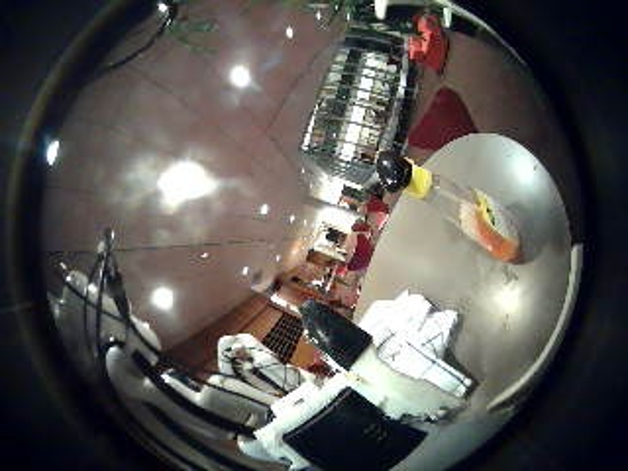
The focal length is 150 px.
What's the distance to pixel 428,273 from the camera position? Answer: 0.29 m
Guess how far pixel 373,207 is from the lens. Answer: 2.09 m
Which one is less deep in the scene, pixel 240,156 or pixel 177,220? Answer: pixel 177,220
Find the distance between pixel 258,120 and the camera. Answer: 2.34 m
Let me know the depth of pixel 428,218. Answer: 0.37 m
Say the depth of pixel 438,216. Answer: 0.32 m
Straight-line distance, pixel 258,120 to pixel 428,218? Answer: 3.17 m
